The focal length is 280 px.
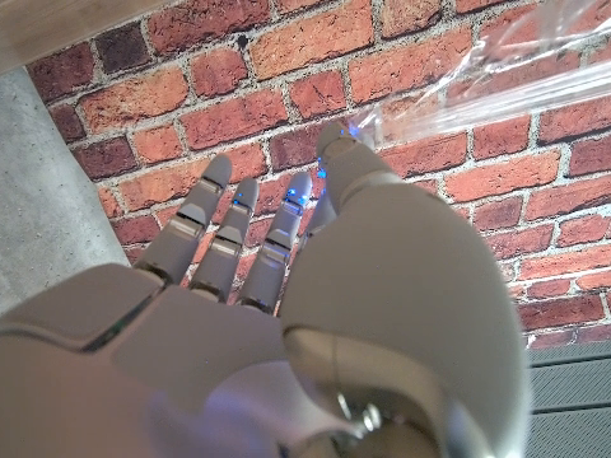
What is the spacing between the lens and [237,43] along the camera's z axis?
435 mm

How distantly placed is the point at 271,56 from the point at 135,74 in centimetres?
22.4

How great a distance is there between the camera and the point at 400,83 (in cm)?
46.7

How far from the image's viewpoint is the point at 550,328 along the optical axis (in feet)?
2.264

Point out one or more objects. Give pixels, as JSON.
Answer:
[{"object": "film", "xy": [525, 94]}]

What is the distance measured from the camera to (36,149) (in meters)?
0.505

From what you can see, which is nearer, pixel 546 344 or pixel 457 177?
pixel 457 177

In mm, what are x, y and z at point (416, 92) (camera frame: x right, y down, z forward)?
(171, -198, 474)

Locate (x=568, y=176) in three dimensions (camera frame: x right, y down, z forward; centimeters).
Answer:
(44.9, -8.3, 54.7)

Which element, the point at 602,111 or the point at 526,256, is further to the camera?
the point at 526,256

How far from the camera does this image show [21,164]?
469 millimetres

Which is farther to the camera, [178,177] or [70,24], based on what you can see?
[178,177]

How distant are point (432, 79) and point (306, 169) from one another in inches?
9.01

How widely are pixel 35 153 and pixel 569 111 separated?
3.058 ft

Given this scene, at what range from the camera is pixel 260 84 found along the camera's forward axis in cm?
45.6

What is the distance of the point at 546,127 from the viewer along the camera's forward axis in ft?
1.661

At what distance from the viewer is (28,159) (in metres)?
0.484

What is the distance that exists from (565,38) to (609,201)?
291 millimetres
